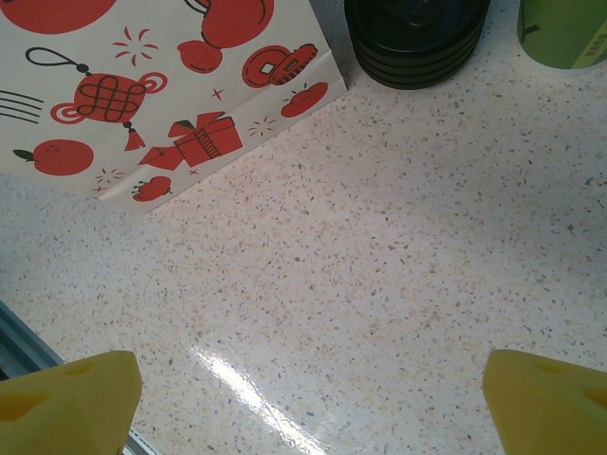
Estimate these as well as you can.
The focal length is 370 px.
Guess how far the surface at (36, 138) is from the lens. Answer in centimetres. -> 19.8
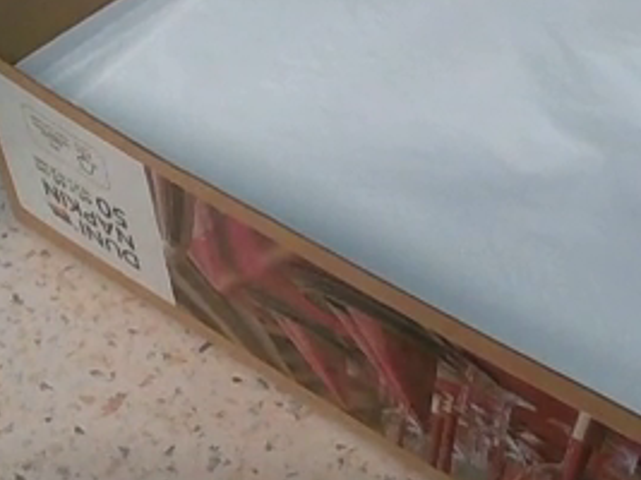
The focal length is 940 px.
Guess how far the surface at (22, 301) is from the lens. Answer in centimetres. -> 22.2
